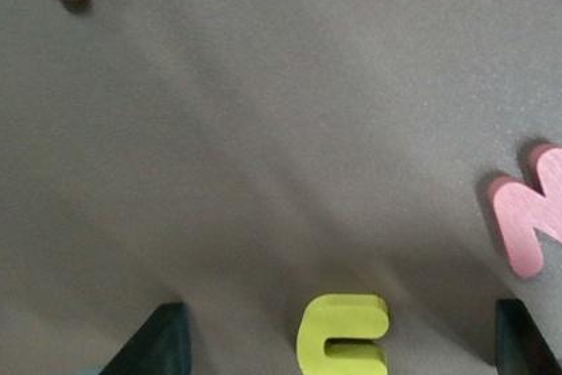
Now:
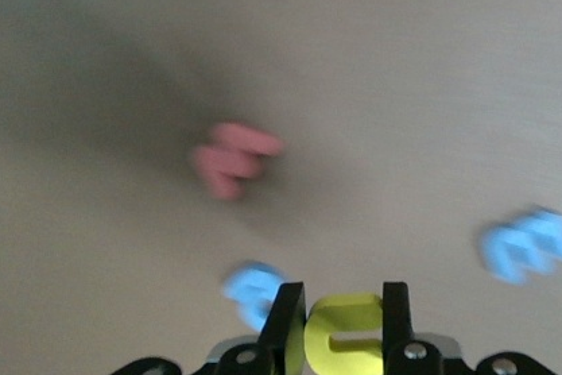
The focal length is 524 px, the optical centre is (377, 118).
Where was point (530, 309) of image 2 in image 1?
out of view
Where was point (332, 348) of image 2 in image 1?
moved
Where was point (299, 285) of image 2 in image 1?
on the gripper
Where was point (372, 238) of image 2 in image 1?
out of view
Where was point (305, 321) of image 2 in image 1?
on the gripper
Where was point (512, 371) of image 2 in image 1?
on the gripper
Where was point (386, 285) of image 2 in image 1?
on the gripper
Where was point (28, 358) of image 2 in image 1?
out of view
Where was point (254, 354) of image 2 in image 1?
on the gripper
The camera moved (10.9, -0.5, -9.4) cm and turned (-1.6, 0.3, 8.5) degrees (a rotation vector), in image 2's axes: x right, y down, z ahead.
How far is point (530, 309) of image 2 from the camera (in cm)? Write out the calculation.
Same point in image 1: out of view, so can't triangulate
Depth ≈ 24.9 cm
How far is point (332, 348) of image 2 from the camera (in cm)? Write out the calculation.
Same point in image 1: it moved, so can't triangulate
Depth ≈ 14.9 cm
